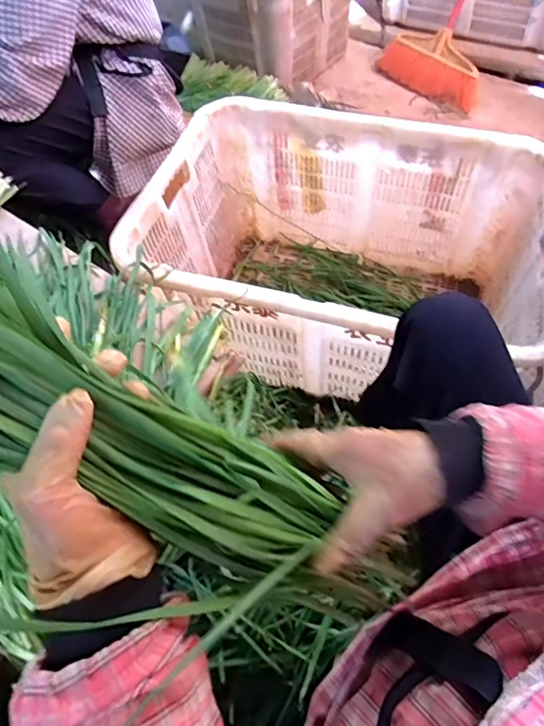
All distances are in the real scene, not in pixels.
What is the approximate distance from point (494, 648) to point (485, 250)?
0.825 m

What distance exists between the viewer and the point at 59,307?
0.588 meters

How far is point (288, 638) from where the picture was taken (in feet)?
1.817

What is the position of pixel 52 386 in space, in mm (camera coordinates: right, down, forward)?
(-120, 12, 272)

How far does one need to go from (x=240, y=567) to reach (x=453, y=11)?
5.616ft

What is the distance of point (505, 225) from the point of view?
3.034 ft

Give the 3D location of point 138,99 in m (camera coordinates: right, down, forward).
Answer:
(-0.259, -0.512, 0.897)

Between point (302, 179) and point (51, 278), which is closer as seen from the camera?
point (51, 278)

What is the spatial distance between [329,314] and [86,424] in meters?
0.424

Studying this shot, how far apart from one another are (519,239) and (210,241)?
2.024 ft

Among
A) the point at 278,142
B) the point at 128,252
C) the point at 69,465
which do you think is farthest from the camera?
the point at 278,142

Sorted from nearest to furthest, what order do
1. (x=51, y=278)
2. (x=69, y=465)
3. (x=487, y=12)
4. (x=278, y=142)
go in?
(x=69, y=465), (x=51, y=278), (x=278, y=142), (x=487, y=12)

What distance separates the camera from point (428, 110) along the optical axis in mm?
1402

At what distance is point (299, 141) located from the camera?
924mm

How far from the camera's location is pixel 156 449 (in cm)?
29.7

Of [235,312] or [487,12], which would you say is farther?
[487,12]

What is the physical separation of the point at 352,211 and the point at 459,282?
0.939ft

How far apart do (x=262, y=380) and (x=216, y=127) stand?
506mm

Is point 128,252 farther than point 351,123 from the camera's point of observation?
No

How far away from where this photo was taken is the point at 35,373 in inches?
10.54

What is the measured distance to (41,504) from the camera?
257 mm

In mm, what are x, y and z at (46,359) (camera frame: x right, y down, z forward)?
(-123, -3, 269)

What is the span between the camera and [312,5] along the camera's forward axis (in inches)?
49.51
